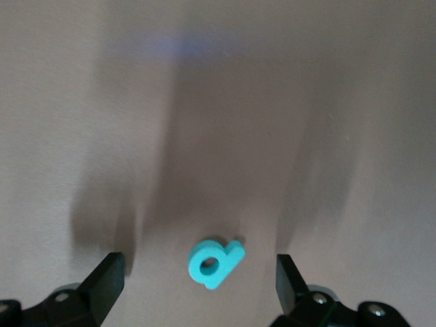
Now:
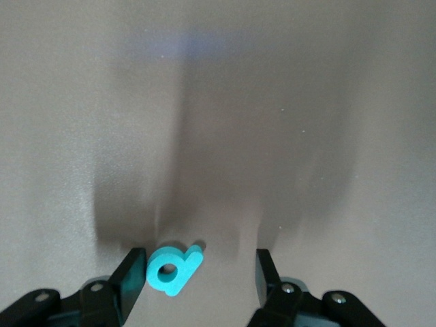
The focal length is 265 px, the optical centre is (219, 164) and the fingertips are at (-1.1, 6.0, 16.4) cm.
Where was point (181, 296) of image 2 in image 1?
[219, 290]
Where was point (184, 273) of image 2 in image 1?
[225, 267]
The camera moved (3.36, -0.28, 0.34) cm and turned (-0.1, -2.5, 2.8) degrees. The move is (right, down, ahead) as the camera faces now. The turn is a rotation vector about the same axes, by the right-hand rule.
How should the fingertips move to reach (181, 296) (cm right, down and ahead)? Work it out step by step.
Same point in image 1: (219, 290)
Lens distortion: small
Corrected for the turn = (219, 290) rotated by (0.1, 2.5, -2.8) degrees = (237, 289)
Shift in x = 237 - 181 = 56 px
Pixels from centre = 237 - 219 = 18 px
Depth = (focal length * move right - pixels from centre * move ahead) / shift = (265 * 3.36 - 18 * 0.34) / 56 = (890.4 - 6.12) / 56 = 884.28 / 56 = 15.8 cm
Right of the camera = (x - centre x) * depth / focal length = (181 - 219) * 15.8 / 265 = -2.3 cm
Down from the camera = (y - centre y) * depth / focal length = (296 - 164) * 15.8 / 265 = 7.9 cm
Offset = (right, down, depth) - fingertips = (-2.3, 7.9, 15.8) - (-1.1, 6.0, 16.4) = (-1.2, 1.9, -0.6) cm
Would the fingertips close on that exact spot? no
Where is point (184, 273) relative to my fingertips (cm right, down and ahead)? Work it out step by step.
Same point in image 1: (225, 267)
Lens distortion: small
Corrected for the turn = (225, 267) rotated by (0.1, 2.5, -2.8) degrees = (242, 266)
Shift in x = 242 - 184 = 58 px
Pixels from centre = 242 - 219 = 23 px
Depth = (focal length * move right - pixels from centre * move ahead) / shift = (265 * 3.36 - 23 * 0.34) / 58 = (890.4 - 7.82) / 58 = 882.58 / 58 = 15.2 cm
Right of the camera = (x - centre x) * depth / focal length = (184 - 219) * 15.2 / 265 = -2.0 cm
Down from the camera = (y - centre y) * depth / focal length = (273 - 164) * 15.2 / 265 = 6.3 cm
Offset = (right, down, depth) - fingertips = (-2.0, 6.3, 15.2) - (-1.1, 6.0, 16.4) = (-0.9, 0.3, -1.2) cm
Would the fingertips close on that exact spot? yes
